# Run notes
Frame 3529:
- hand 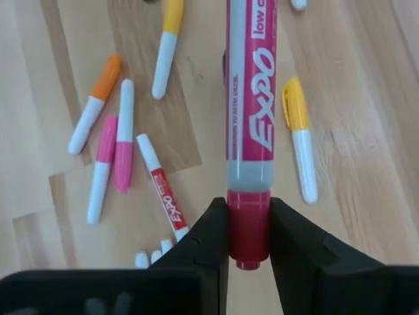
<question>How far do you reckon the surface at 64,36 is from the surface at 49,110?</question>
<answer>6.5 cm</answer>
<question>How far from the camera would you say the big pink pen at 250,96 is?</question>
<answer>9.2 cm</answer>
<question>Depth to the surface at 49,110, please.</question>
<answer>25.0 cm</answer>
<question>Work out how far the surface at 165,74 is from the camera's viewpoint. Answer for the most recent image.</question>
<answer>22.3 cm</answer>
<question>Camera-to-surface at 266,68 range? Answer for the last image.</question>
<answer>9.3 cm</answer>
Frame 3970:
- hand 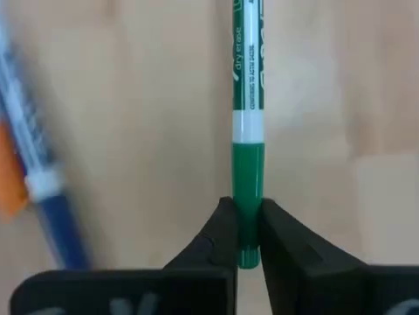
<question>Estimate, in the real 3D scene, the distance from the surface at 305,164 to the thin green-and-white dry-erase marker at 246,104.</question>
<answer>4.6 cm</answer>
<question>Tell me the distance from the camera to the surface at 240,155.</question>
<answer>9.5 cm</answer>
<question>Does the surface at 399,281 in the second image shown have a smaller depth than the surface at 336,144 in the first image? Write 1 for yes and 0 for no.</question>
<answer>1</answer>
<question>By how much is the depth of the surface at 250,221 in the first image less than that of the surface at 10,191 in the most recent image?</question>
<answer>2.3 cm</answer>
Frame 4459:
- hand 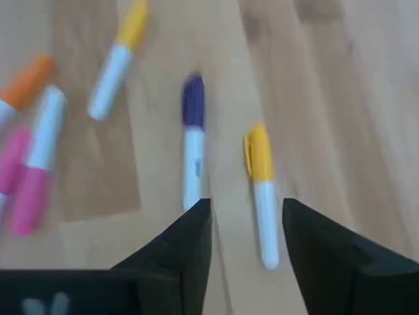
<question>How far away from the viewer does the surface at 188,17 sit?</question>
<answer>20.4 cm</answer>
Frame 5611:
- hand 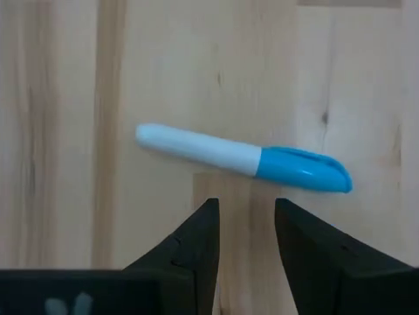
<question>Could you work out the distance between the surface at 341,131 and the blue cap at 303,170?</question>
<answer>2.7 cm</answer>
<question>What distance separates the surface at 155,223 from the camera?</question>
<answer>12.1 cm</answer>
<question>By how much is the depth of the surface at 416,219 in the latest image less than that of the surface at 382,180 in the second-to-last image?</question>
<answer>6.9 cm</answer>
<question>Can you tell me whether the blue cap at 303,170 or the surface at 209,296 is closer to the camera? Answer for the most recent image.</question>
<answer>The surface at 209,296</answer>
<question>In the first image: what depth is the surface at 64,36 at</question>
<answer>25.2 cm</answer>
